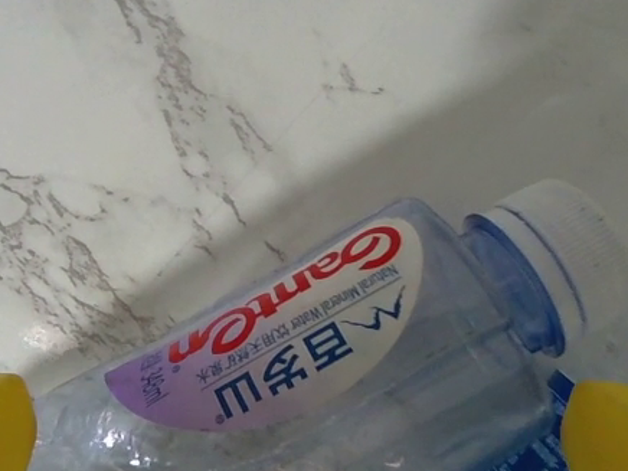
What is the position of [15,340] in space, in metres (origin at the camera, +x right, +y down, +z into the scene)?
(-0.075, 0.026, 0.138)

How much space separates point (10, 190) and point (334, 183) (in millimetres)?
79

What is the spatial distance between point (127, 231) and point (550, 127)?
110 millimetres

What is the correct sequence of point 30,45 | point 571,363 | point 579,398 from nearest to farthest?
point 579,398
point 30,45
point 571,363

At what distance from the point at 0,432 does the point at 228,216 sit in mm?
70

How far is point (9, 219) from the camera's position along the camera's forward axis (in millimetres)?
134

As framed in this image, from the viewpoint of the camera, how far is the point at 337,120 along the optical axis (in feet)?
0.46

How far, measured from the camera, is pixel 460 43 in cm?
14.0

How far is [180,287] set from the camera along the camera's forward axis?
0.14 meters

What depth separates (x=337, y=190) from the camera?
14.1 centimetres

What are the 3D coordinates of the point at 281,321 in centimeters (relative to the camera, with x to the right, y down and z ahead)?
(-0.6, 1.6, 10.4)

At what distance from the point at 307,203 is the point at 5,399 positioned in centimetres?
8.0

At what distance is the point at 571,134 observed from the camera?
0.477 ft

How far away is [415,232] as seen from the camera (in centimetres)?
10.6

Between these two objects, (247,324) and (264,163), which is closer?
(247,324)

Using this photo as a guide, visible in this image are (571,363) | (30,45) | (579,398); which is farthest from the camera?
(571,363)

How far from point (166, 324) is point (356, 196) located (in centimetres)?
5.8

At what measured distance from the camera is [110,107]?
13.3 cm

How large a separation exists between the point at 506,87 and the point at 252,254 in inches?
2.99

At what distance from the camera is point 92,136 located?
13.4cm

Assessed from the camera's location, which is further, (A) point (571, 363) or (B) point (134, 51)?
(A) point (571, 363)

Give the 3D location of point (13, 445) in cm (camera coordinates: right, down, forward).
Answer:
(-4.9, 3.4, 8.9)

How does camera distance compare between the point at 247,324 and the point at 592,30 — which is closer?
the point at 247,324
